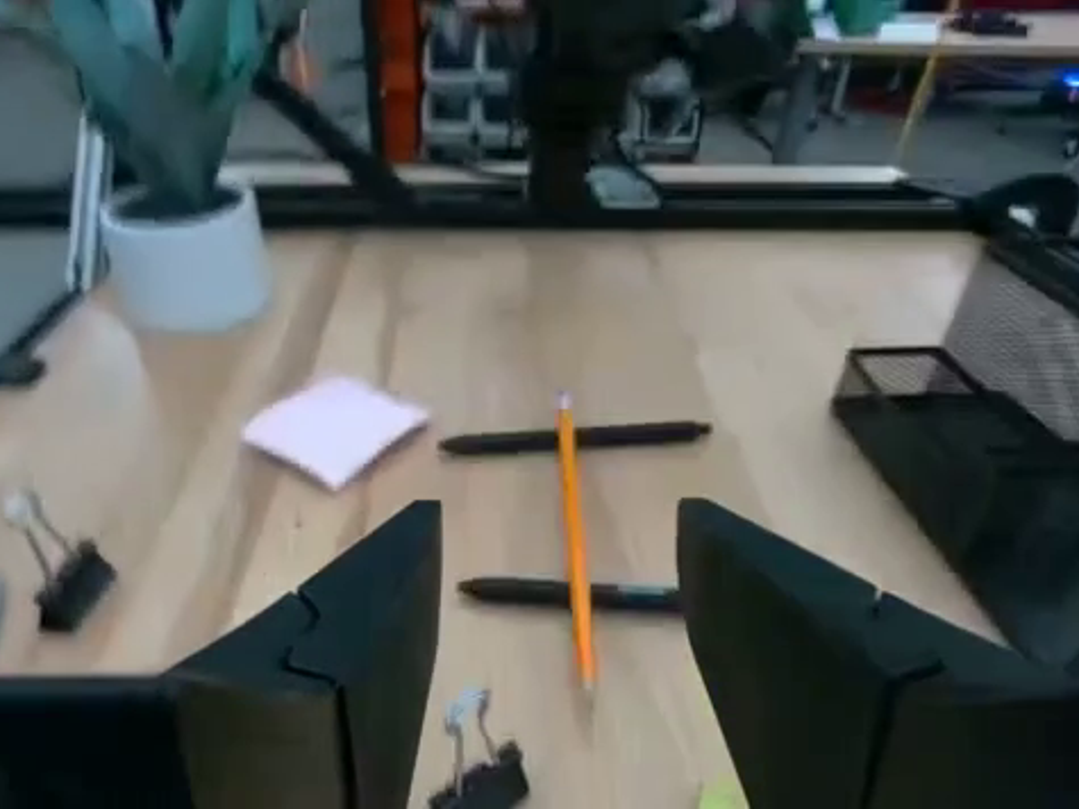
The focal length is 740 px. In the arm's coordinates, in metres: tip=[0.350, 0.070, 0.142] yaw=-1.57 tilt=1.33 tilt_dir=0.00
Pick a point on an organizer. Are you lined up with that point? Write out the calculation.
Organizer: pixel (1030, 423)
Spot straight below the gripper: below the image
Gap right in the image ≈ 0.242 m
Gap up in the image ≈ 0.197 m
Image right, in the arm's axes = (cos(yaw), sin(yaw)) = (cos(-1.57), sin(-1.57)) = (0.001, -1.000)
Image up, in the arm's axes = (-sin(yaw), cos(yaw)) = (1.000, 0.001)
Move = gap right × image right + gap up × image up = 0.242 × (0.001, -1.000) + 0.197 × (1.000, 0.001) = (0.197, -0.242) m
Target = tip + move = (0.350, 0.070) + (0.197, -0.242) = (0.547, -0.172) m
Distance to move = √(0.197² + (-0.242)²) = 0.312 m
Lined up (within 0.02 m)? 0.312 ≥ 0.02, so no
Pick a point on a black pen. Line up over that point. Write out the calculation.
Black pen: pixel (494, 589)
Spot straight below the gripper: below the image
Gap right in the image ≈ -0.008 m
Gap up in the image ≈ 0.125 m
Image right, in the arm's axes = (cos(yaw), sin(yaw)) = (cos(-1.57), sin(-1.57)) = (0.001, -1.000)
Image up, in the arm's axes = (-sin(yaw), cos(yaw)) = (1.000, 0.001)
Move = gap right × image right + gap up × image up = -0.008 × (0.001, -1.000) + 0.125 × (1.000, 0.001) = (0.125, 0.008) m
Target = tip + move = (0.350, 0.070) + (0.125, 0.008) = (0.475, 0.078) m
Distance to move = √(0.125² + 0.008²) = 0.125 m
Lined up to begin with (within 0.02 m)? 0.125 ≥ 0.02, so no
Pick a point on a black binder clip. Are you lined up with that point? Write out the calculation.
Black binder clip: pixel (69, 594)
Spot straight below the gripper: below the image
Gap right in the image ≈ -0.177 m
Gap up in the image ≈ 0.117 m
Image right, in the arm's axes = (cos(yaw), sin(yaw)) = (cos(-1.57), sin(-1.57)) = (0.001, -1.000)
Image up, in the arm's axes = (-sin(yaw), cos(yaw)) = (1.000, 0.001)
Move = gap right × image right + gap up × image up = -0.177 × (0.001, -1.000) + 0.117 × (1.000, 0.001) = (0.117, 0.177) m
Target = tip + move = (0.350, 0.070) + (0.117, 0.177) = (0.467, 0.247) m
Distance to move = √(0.117² + 0.177²) = 0.212 m
Lined up (within 0.02 m)? 0.212 ≥ 0.02, so no
